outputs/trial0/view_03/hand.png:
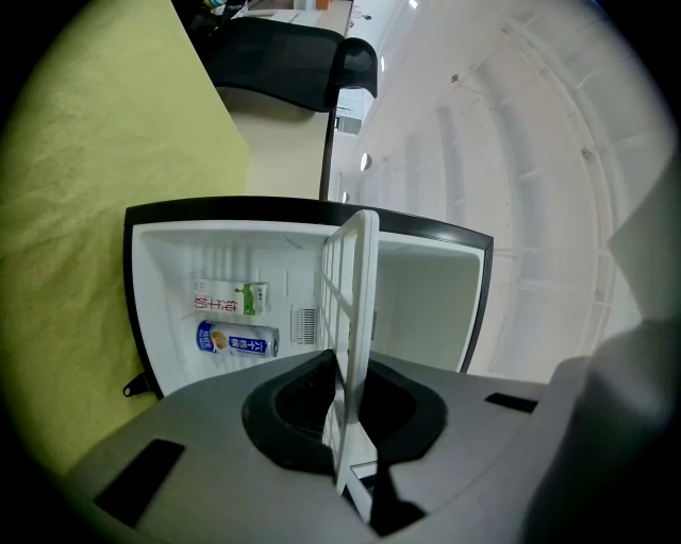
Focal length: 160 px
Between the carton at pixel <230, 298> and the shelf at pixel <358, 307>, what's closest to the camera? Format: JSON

{"estimate": "shelf"}

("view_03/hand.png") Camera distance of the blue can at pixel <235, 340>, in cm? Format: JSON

{"estimate_cm": 20.4}

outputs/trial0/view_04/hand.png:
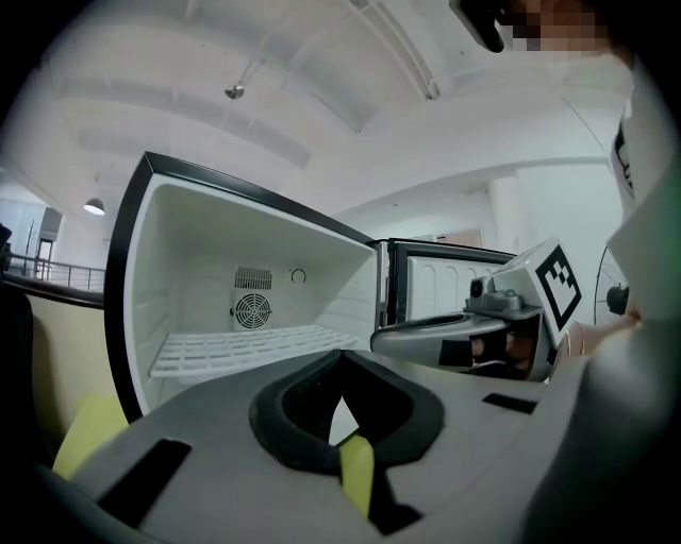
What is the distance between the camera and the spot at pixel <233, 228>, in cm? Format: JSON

{"estimate_cm": 20.6}

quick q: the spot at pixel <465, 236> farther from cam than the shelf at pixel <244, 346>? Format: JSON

{"estimate": true}

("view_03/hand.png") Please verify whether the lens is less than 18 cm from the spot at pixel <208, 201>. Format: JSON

{"estimate": true}

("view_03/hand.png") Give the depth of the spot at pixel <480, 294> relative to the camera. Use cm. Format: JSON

{"estimate_cm": 17.6}

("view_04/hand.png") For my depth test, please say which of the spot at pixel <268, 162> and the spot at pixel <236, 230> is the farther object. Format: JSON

{"estimate": "spot at pixel <268, 162>"}

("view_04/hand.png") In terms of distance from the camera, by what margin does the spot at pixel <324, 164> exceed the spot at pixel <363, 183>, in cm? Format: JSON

{"estimate_cm": 38.2}

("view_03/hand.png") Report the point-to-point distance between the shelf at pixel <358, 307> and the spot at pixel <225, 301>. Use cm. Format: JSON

{"estimate_cm": 22.0}

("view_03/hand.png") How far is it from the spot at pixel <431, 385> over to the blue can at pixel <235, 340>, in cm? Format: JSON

{"estimate_cm": 25.3}

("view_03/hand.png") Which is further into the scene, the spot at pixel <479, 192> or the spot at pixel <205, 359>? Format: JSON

{"estimate": "spot at pixel <479, 192>"}

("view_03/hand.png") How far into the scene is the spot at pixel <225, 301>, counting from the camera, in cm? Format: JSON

{"estimate_cm": 20.3}

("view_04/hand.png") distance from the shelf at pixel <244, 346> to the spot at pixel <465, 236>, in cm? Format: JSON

{"estimate_cm": 304.1}

